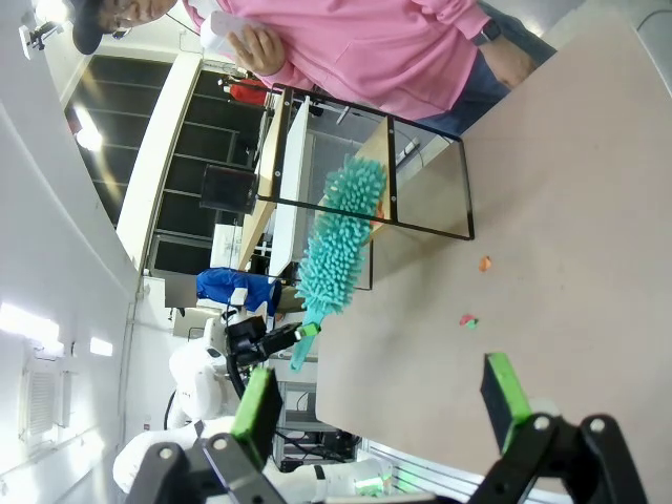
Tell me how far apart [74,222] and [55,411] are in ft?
5.198

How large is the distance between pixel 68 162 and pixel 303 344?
2530mm

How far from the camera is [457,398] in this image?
0.569 m

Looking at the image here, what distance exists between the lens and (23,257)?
74.17 inches

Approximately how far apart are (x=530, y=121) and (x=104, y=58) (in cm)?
668.7

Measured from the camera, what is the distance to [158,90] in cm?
500.5

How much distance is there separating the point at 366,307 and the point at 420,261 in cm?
25.0

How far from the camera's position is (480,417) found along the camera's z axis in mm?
508

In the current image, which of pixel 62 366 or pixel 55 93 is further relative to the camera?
pixel 62 366

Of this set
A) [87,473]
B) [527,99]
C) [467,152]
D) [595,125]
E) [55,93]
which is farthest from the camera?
[87,473]

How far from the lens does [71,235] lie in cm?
258.1

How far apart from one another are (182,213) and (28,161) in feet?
11.156

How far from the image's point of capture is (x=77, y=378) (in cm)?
295.3

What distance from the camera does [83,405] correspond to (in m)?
3.090

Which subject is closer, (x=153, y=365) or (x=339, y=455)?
(x=339, y=455)

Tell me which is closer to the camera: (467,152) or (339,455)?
(467,152)

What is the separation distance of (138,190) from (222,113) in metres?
1.679

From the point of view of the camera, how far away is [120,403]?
4.461 m

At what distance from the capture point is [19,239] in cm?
179.9

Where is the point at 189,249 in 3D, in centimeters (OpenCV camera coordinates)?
(-194.8, -19.7, 508.1)

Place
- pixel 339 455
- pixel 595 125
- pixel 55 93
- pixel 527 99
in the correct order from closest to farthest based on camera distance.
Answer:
pixel 595 125, pixel 527 99, pixel 55 93, pixel 339 455

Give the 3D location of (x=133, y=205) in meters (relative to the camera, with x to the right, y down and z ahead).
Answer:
(-2.692, -0.801, 4.761)

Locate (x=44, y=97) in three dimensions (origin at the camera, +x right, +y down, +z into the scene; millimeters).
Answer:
(-1643, -959, 1613)
